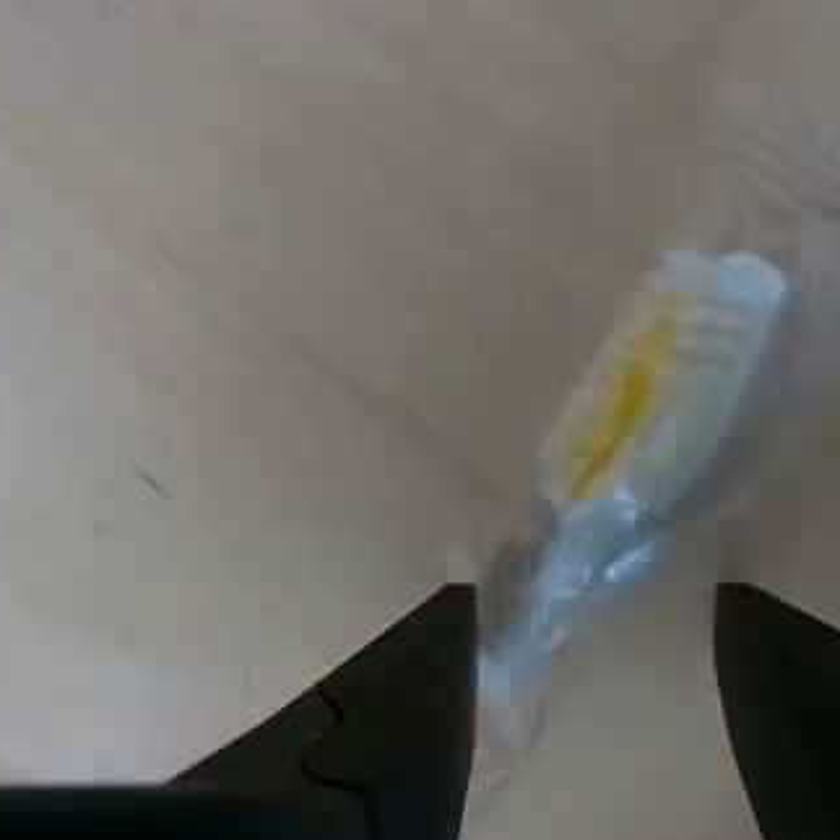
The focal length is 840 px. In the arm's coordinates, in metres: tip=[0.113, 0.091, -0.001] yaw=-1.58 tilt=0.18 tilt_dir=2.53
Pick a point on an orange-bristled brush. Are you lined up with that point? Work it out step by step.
Orange-bristled brush: pixel (638, 446)
Where the gripper would land: (593, 586)
Error right in the picture ≈ 0.004 m
Error up in the picture ≈ 0.021 m
Picture right, in the arm's axes = (cos(yaw), sin(yaw)) = (cos(-1.58), sin(-1.58)) = (-0.009, -1.000)
Picture up, in the arm's axes = (-sin(yaw), cos(yaw)) = (1.000, -0.009)
Move = error right × picture right + error up × picture up = 0.004 × (-0.009, -1.000) + 0.021 × (1.000, -0.009) = (0.021, -0.004) m
Goal = tip + move = (0.113, 0.091) + (0.021, -0.004) = (0.134, 0.087) m
Distance to move = √(0.021² + (-0.004)²) = 0.021 m
Lined up (within 0.02 m)? 0.021 ≥ 0.02, so no
